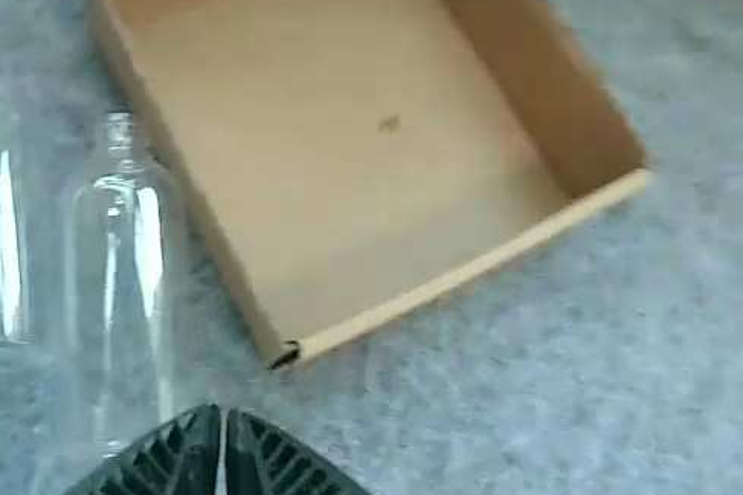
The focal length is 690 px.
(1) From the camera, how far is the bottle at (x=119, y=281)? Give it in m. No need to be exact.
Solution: 0.24 meters
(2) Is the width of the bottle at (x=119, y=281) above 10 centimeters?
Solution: nope
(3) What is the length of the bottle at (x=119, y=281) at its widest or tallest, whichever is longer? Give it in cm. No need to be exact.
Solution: 12 centimeters
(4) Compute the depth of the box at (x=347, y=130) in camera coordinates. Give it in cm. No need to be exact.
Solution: 27 centimeters
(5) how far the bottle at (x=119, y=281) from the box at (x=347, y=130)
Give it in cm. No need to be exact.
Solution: 11 centimeters
